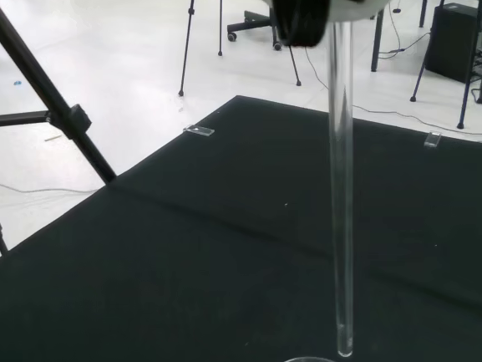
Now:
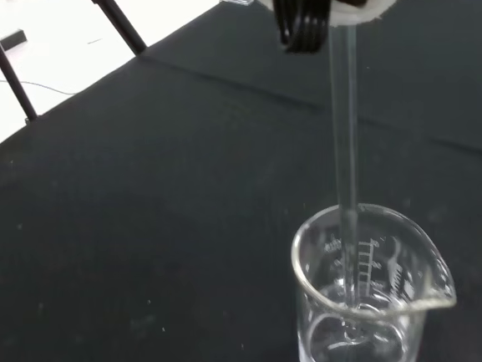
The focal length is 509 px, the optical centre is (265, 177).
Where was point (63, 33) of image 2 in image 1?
[20, 130]
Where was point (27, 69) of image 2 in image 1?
out of view
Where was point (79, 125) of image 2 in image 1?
[53, 257]
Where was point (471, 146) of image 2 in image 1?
[407, 278]
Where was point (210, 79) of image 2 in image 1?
[176, 209]
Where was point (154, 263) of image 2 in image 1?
out of view
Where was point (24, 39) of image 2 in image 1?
out of view
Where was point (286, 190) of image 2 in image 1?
[247, 322]
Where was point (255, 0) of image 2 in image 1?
[216, 130]
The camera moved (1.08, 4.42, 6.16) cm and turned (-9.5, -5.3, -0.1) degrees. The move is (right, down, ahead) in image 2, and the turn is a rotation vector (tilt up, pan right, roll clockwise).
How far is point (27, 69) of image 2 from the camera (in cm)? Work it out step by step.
Match in image 1: out of view, so can't triangulate
Depth by eye ≈ 218.9 cm
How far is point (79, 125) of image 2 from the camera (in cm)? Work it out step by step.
Match in image 1: (53, 257)
Lens distortion: small
With the camera's turn undone = (53, 257) rotated by (9.5, 5.3, 0.1) degrees = (108, 170)
Shift in y = 170 − 125 = 45 px
Pixels from centre = 170 − 177 = -7 px
Depth = (focal length × move down − pixels from centre × move ahead) / shift = (509 × 4.42 − (-7) × 6.16) / 45 = (2249.78 − (-43.12)) / 45 = 2292.9 / 45 = 51.0 cm
